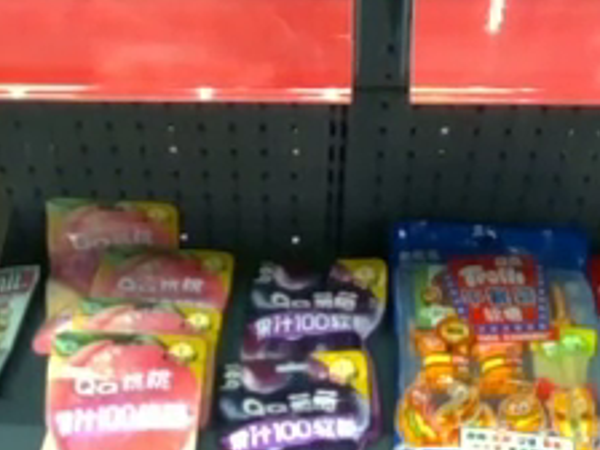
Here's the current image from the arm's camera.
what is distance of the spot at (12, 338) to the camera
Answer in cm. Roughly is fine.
~67 centimetres
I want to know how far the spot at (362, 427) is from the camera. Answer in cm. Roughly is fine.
~61 centimetres
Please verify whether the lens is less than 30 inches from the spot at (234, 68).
Yes
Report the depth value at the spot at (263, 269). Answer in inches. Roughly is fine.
~28 inches
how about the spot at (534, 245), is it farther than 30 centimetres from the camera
Yes
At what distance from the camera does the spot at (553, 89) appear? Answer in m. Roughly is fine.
~0.28 metres
